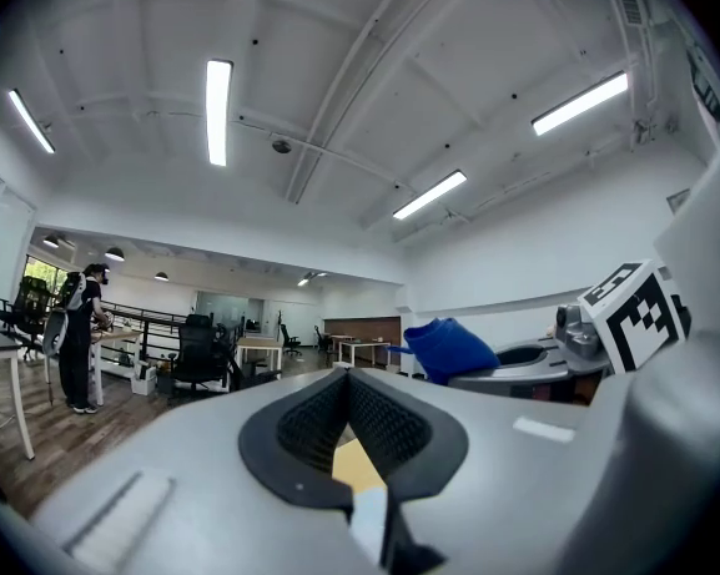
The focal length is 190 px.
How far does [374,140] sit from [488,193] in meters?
2.36

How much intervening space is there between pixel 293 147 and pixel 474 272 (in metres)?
3.83

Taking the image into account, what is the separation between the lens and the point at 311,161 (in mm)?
2535

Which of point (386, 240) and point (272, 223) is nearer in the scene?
point (272, 223)

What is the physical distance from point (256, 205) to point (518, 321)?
16.466 ft

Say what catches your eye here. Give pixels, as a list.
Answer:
- cloth (449,348)

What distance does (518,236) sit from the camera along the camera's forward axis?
2.65m

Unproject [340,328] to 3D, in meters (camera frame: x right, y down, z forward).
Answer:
(-0.725, 1.521, 6.805)

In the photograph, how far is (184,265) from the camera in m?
4.22

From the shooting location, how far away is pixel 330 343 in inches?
237.47

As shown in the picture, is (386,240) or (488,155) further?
(386,240)

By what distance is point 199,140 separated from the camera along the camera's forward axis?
183.2 centimetres

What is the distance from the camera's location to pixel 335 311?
6.86 m

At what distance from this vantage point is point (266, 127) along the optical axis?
1927 millimetres

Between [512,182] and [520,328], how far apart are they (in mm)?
2540

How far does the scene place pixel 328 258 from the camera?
141.04 inches

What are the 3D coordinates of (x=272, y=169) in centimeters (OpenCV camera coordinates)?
(-148.1, -203.0, 267.3)

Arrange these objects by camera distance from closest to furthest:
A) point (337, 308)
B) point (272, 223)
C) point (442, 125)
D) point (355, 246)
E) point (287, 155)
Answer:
point (442, 125)
point (287, 155)
point (272, 223)
point (355, 246)
point (337, 308)
